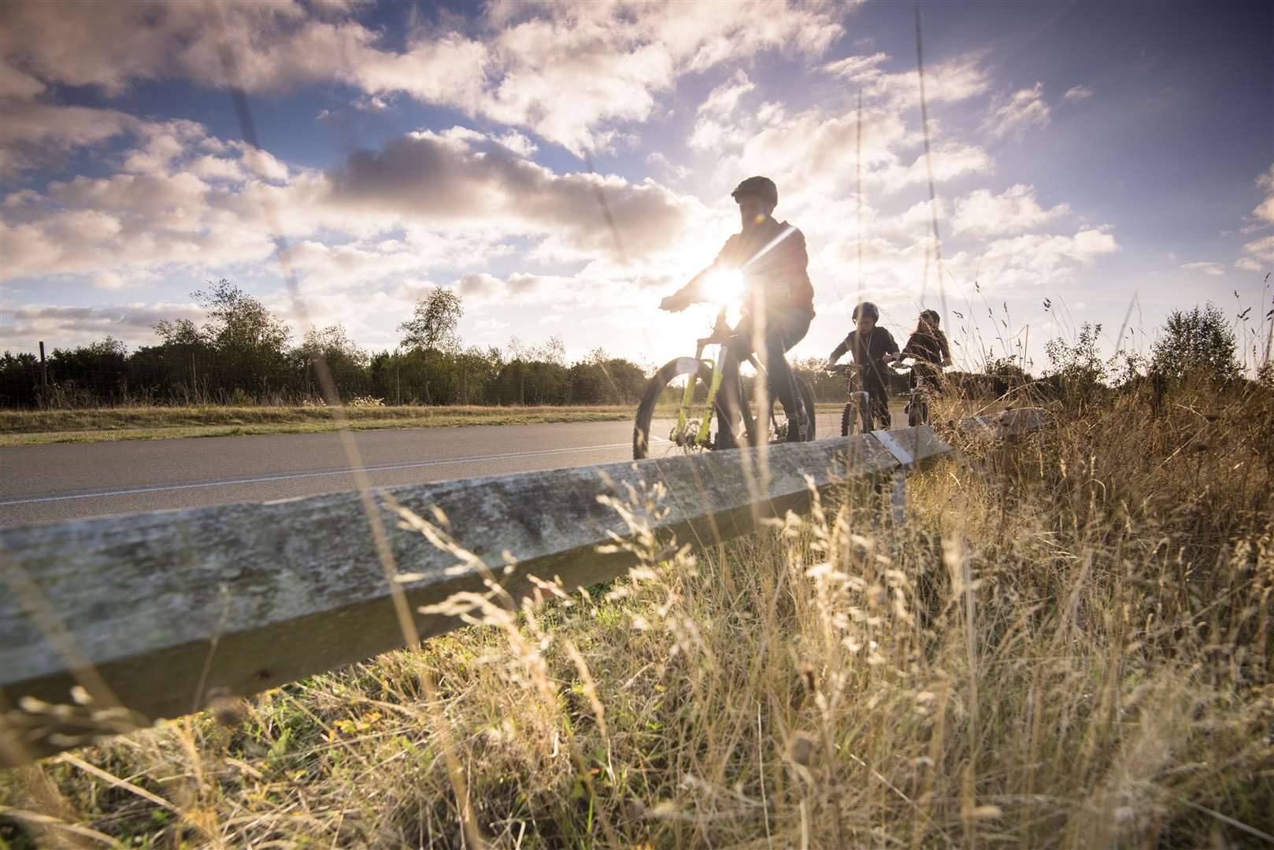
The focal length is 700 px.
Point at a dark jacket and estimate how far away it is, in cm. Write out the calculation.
Pixel: (766, 267)
Edges: (713, 261), (808, 271)
Span in pixels = √((808 - 713)² + (271 - 261)²) = 96 px
True span ≈ 59.6 cm
Depth = focal length · true span / span in pixels = 700 · 59.6 / 96 = 434.6 cm
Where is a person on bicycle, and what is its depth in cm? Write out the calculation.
Pixel: (763, 300)
Edges: (730, 445), (761, 177)
Span in pixels = √((761 - 730)² + (445 - 177)²) = 270 px
True span ≈ 168.5 cm
Depth = focal length · true span / span in pixels = 700 · 168.5 / 270 = 436.9 cm
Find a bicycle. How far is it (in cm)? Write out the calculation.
Pixel: (702, 425)
Edges: (641, 401), (813, 408)
Span in pixels = √((813 - 641)² + (408 - 401)²) = 172 px
True span ≈ 104.1 cm
Depth = focal length · true span / span in pixels = 700 · 104.1 / 172 = 423.7 cm
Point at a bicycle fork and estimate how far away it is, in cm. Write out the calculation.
Pixel: (690, 397)
Edges: (684, 444), (702, 347)
Span in pixels = √((702 - 684)² + (444 - 347)²) = 99 px
True span ≈ 58.5 cm
Depth = focal length · true span / span in pixels = 700 · 58.5 / 99 = 413.6 cm
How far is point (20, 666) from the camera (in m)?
1.234
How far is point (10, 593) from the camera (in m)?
1.258
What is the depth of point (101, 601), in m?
1.299
